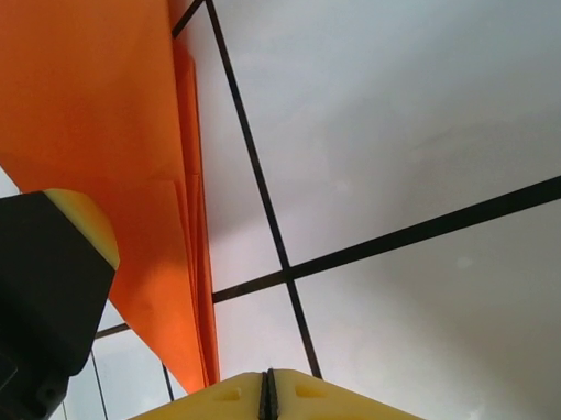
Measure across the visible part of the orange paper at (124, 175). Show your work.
Real size ≈ 7.2 cm
Edges: (17, 184), (201, 169)
Size in pixels = sqrt((201 - 17)^2 + (184 - 169)^2) = 185 px
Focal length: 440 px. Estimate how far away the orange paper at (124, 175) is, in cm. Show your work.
Distance from the camera = focal length * real size / size in pixels = 440 * 7.2 / 185 = 17.1 cm
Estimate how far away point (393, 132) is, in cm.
10.1
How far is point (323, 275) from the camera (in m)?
0.122
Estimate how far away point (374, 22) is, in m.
0.101
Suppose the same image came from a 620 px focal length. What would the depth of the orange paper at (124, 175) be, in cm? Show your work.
Distance from the camera = focal length * real size / size in pixels = 620 * 7.2 / 185 = 24.1 cm
